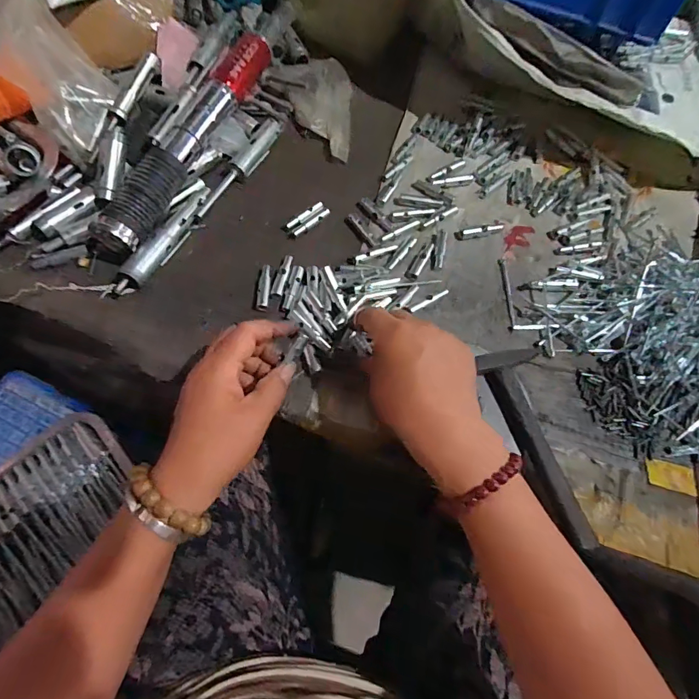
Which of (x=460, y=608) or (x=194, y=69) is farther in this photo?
(x=194, y=69)

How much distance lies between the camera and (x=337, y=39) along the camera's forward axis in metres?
0.614

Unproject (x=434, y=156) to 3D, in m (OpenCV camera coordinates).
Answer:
(0.106, -0.243, 0.549)

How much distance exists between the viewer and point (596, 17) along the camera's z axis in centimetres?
59.6

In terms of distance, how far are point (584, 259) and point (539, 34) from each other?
0.266 m

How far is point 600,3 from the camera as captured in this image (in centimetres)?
58.2

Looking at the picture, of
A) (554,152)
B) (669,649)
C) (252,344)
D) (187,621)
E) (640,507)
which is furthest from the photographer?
(669,649)

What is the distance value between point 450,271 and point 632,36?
456 mm

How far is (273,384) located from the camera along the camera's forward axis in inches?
13.55

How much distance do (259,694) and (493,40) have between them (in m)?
0.690

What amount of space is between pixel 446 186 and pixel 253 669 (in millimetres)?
545

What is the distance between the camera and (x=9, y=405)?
0.540 meters

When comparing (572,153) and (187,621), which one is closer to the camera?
(187,621)

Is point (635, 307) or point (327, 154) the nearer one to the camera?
point (635, 307)

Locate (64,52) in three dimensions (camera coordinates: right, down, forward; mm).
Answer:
(-288, -300, 440)

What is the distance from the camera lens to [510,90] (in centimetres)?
60.4

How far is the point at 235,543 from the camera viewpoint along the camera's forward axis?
43.8 centimetres

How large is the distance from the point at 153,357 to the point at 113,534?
0.165 m

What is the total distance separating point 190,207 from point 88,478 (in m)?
0.321

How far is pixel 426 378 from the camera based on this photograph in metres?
0.303

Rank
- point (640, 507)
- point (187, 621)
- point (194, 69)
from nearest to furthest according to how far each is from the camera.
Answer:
point (640, 507)
point (187, 621)
point (194, 69)

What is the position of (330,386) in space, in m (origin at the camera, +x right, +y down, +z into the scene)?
(-0.017, 0.034, 0.398)

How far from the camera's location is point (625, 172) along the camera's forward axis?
0.566m
